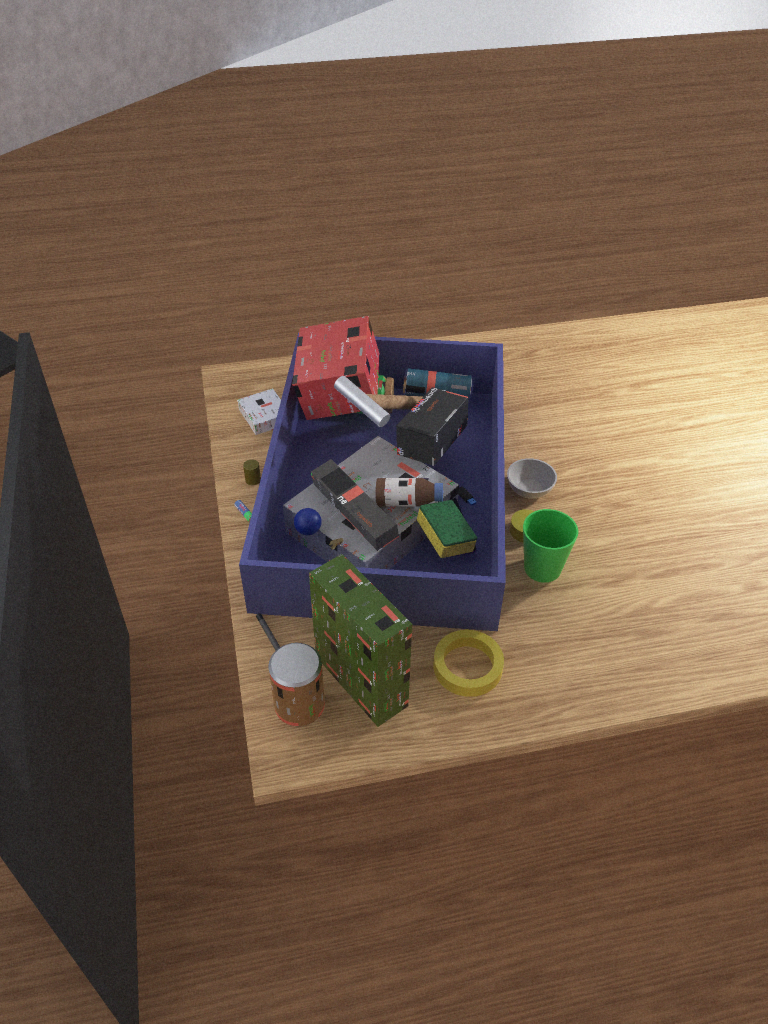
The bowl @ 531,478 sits 1.67 m from the camera.
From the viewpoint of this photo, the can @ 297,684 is 1.24 m away.
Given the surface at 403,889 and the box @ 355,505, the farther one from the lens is the surface at 403,889.
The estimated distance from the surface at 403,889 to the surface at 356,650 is 1.02 m.
